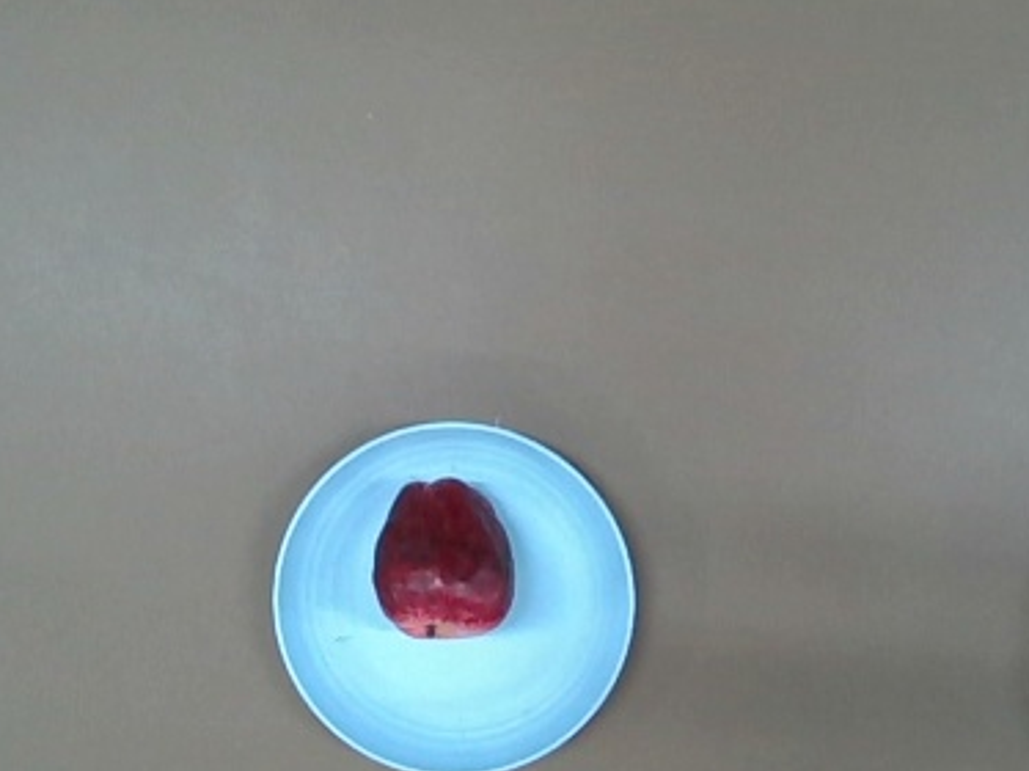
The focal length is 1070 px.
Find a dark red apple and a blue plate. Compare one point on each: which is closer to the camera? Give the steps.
Dark red apple: pixel (441, 568), depth ≈ 53.6 cm
Blue plate: pixel (480, 706), depth ≈ 60.9 cm
Compare the depths: 53.6 < 60.9
Closer: dark red apple
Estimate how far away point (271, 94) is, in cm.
58.7
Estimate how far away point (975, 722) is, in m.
0.63
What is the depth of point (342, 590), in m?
0.60
